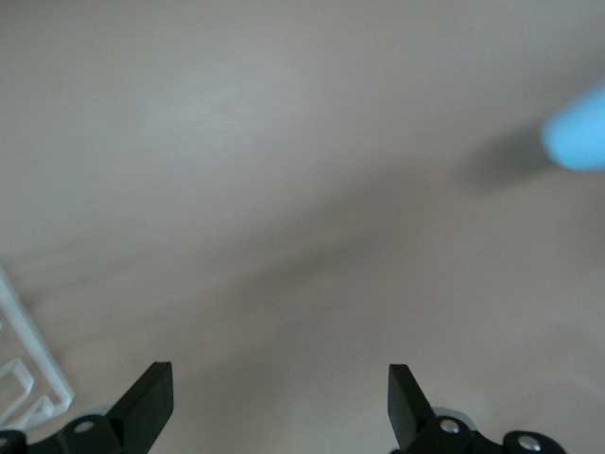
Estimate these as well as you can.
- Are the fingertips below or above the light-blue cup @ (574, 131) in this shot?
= below
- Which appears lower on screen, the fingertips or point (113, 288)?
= the fingertips
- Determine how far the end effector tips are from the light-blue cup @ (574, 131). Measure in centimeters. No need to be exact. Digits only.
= 42
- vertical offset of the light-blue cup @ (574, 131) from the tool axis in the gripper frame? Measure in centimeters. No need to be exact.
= 15 up
